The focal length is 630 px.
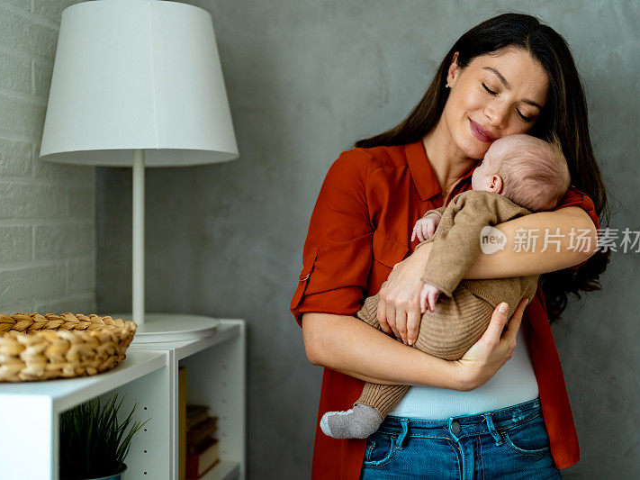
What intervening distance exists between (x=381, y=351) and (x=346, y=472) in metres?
0.30

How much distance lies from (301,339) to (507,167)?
0.91 meters

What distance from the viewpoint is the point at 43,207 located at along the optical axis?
1.73m

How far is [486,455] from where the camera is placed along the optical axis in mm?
1283

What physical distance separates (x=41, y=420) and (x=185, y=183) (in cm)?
111

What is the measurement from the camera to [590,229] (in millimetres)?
1287

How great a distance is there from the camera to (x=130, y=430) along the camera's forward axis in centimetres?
147

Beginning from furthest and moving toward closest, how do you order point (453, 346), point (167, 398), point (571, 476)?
point (571, 476)
point (167, 398)
point (453, 346)

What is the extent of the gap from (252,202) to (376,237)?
2.23 feet

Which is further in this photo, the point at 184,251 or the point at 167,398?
the point at 184,251

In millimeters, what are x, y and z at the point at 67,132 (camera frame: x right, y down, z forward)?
(-595, -252, 1491)

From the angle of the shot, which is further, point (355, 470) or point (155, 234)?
point (155, 234)

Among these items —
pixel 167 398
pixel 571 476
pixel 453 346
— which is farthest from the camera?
pixel 571 476

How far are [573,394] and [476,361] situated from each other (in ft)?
2.65

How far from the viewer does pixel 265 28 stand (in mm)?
1950

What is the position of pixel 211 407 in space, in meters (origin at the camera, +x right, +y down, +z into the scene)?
(-0.33, 0.51, 1.94)

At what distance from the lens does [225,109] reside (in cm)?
164

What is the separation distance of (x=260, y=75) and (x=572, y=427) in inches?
51.4

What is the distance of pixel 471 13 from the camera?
6.05 ft

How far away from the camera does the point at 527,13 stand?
1.81 metres

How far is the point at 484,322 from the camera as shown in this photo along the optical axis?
1228 mm

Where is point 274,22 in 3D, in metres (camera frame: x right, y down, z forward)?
(-0.14, -0.67, 1.94)
